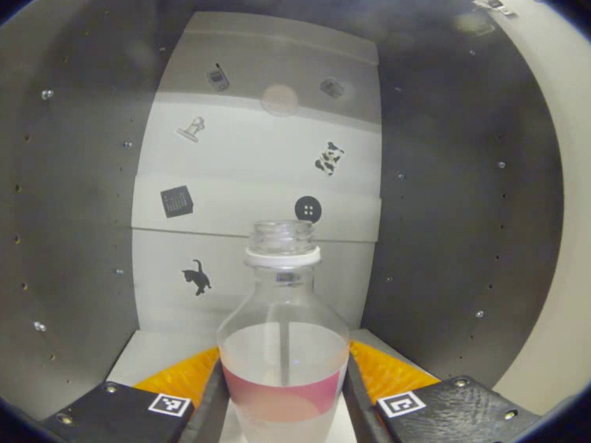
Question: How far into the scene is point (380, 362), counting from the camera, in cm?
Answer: Estimated at 10.3 centimeters.

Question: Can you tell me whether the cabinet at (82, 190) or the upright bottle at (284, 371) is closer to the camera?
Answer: I'd say the upright bottle.

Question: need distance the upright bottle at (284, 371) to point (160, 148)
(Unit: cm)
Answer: Close to 34.8 centimeters.

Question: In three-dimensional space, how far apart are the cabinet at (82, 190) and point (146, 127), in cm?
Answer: About 18.7 centimeters apart.

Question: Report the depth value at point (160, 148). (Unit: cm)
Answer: Its depth is about 30.9 centimeters.

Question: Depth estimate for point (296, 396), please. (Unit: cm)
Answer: Looks like 8.5 centimeters.

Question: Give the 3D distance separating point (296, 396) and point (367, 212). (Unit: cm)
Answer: Best guess: 36.0 centimeters.

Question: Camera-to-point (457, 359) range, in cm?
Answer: 19.7 centimeters.

